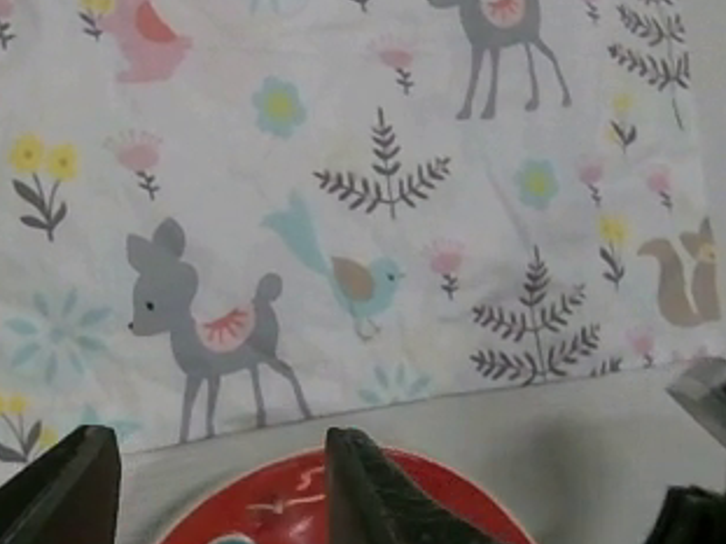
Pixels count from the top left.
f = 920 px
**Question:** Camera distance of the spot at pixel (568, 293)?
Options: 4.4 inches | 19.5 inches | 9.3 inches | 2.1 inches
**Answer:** 19.5 inches

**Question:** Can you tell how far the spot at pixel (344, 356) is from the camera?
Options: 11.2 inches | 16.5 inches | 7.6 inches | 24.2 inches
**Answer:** 16.5 inches

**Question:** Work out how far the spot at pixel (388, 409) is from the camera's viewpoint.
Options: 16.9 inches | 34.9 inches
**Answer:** 16.9 inches

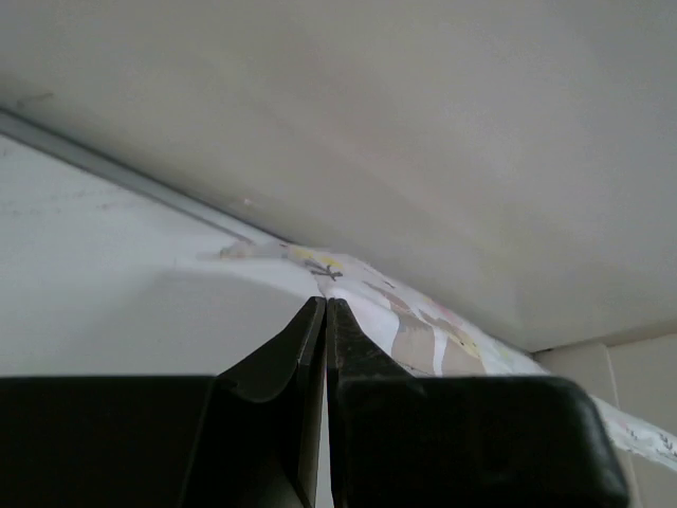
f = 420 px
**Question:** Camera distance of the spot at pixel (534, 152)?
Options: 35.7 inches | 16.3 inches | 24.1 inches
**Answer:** 16.3 inches

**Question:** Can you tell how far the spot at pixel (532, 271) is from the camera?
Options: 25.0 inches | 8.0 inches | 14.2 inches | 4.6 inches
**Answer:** 25.0 inches

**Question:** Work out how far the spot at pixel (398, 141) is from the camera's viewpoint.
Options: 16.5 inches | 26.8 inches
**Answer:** 16.5 inches

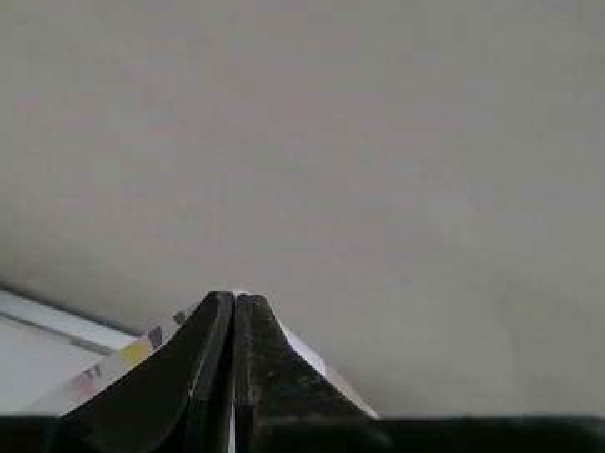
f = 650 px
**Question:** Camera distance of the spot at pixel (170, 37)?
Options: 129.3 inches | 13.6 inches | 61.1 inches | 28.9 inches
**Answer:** 13.6 inches

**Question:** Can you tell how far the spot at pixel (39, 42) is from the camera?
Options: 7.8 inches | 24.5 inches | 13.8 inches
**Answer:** 13.8 inches

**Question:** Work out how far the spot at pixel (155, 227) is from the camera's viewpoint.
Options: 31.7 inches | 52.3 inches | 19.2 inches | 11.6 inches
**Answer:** 19.2 inches

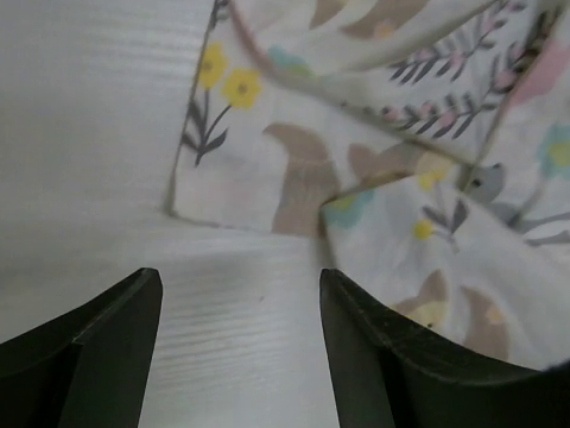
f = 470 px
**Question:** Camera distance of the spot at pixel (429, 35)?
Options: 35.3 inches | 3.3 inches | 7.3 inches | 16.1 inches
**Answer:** 7.3 inches

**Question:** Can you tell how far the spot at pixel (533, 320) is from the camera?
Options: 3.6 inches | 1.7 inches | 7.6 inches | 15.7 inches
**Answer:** 7.6 inches

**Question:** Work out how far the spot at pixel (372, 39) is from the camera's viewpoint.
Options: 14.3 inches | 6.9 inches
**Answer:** 6.9 inches

